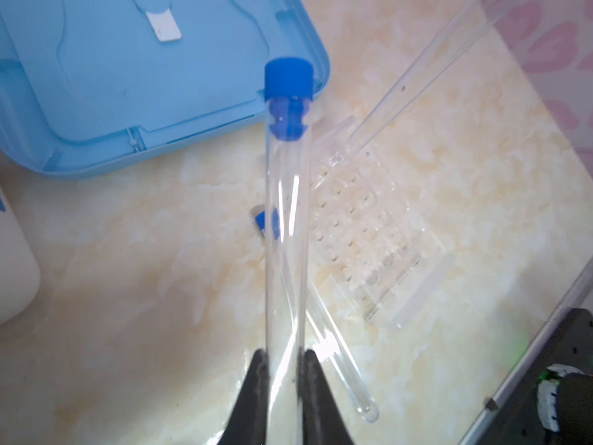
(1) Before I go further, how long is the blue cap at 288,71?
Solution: 1.4 centimeters
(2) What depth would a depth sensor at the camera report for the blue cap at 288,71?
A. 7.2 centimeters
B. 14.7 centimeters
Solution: A
